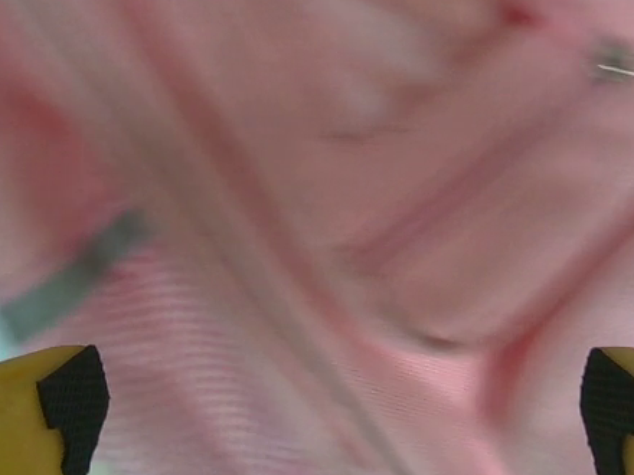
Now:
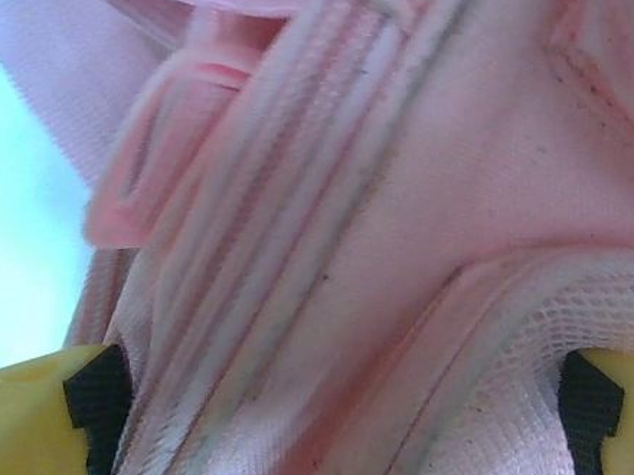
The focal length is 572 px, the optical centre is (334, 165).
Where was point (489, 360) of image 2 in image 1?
out of view
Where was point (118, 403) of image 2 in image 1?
on the gripper
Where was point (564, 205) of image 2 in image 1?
out of view
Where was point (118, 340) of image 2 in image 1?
on the gripper
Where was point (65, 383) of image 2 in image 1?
on the gripper
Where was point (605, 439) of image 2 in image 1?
on the gripper
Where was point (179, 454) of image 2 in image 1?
out of view
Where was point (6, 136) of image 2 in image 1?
out of view
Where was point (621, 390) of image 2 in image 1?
on the gripper
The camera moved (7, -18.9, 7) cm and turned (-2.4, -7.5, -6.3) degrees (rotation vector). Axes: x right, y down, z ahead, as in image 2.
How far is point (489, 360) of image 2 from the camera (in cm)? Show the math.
Same point in image 1: out of view, so can't triangulate
Estimated depth ~ 8.6 cm
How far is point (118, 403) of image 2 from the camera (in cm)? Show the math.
Same point in image 1: it moves with the camera, so can't triangulate
Estimated depth ~ 9.3 cm
